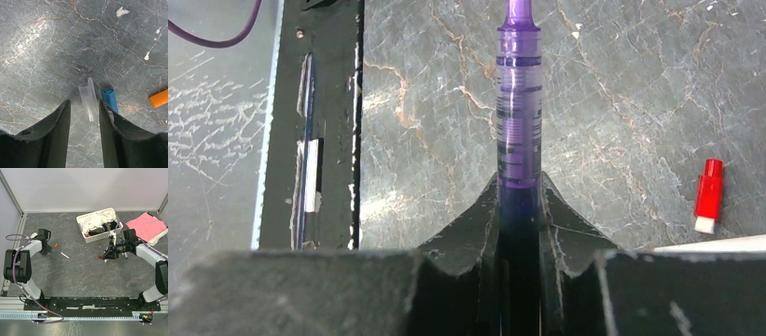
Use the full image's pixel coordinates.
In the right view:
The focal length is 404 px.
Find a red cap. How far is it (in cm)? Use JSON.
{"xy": [709, 194], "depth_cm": 22.0}
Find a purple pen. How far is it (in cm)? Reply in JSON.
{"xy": [518, 95], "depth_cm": 9.5}
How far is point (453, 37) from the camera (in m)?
0.348
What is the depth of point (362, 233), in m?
0.330
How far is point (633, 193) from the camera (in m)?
0.250
